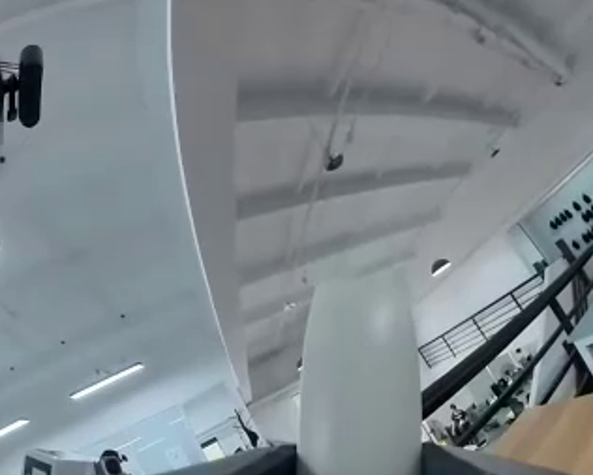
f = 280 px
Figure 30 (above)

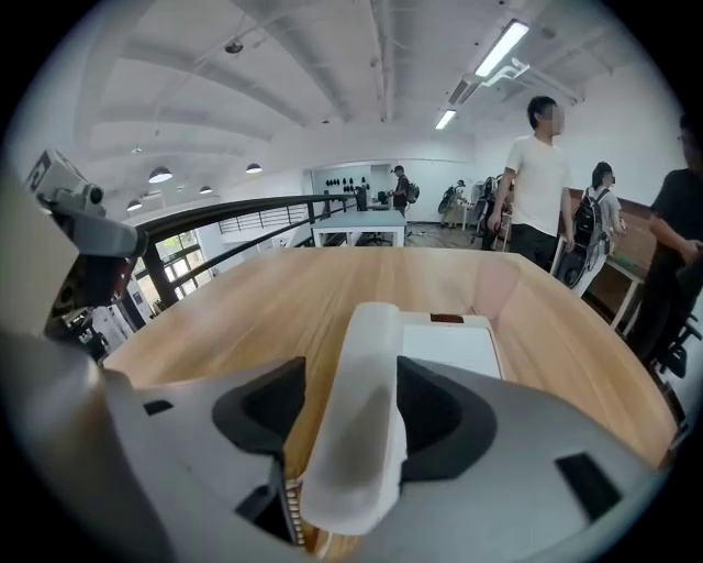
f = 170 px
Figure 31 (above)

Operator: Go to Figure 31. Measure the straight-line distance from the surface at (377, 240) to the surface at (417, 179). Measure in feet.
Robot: 10.4 ft
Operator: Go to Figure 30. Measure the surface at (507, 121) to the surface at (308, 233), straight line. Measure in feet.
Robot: 14.3 ft
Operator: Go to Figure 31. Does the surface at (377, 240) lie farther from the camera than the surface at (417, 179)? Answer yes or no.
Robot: no
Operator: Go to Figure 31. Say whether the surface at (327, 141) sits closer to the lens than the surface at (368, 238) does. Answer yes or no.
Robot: no
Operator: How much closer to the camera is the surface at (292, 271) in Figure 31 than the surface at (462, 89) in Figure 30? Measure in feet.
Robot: 9.8 ft
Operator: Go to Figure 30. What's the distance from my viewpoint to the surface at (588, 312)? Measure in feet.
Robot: 3.5 ft
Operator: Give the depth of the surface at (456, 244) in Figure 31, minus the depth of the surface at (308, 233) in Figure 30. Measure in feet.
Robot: -6.4 ft
